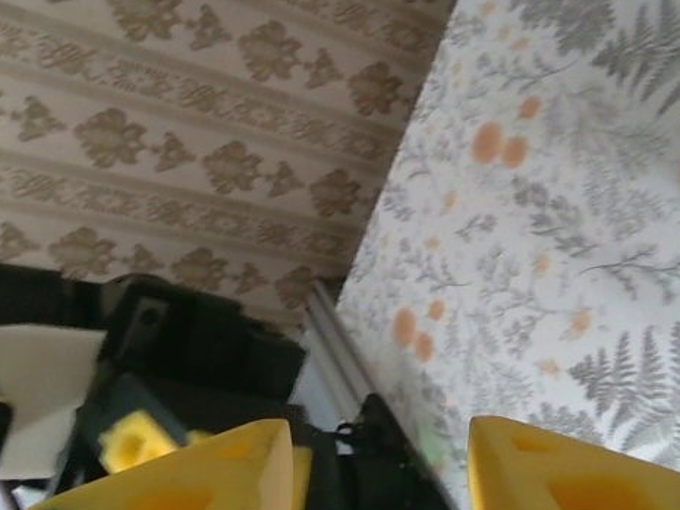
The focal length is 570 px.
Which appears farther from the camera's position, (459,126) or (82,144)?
(82,144)

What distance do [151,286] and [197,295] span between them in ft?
0.051

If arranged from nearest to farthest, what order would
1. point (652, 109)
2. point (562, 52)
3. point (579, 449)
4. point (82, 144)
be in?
point (579, 449) → point (652, 109) → point (562, 52) → point (82, 144)

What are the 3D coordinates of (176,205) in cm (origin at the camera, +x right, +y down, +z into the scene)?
(-19.1, -5.8, 68.1)

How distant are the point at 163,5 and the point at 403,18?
10.62 inches

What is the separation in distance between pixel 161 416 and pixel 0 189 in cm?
55.8

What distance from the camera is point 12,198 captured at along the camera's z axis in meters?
0.618

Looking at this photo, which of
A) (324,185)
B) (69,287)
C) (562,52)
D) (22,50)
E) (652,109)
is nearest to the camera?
(69,287)

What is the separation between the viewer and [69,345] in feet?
0.643

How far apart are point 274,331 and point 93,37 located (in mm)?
483

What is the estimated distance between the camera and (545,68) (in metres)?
0.461

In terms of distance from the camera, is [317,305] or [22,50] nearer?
[22,50]

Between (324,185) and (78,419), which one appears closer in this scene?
(78,419)

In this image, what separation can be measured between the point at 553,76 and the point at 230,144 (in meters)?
0.370

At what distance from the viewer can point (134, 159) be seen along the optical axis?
0.640m

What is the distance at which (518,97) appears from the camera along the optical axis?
487mm

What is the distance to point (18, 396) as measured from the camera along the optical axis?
18.0 centimetres

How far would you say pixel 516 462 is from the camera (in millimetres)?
73

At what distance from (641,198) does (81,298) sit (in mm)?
337

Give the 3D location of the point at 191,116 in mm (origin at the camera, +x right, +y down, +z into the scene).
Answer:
(-165, -154, 638)

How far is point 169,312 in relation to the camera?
20.0 centimetres

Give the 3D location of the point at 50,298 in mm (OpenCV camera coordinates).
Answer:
(-127, 19, 259)

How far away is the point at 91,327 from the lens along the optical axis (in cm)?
26.4
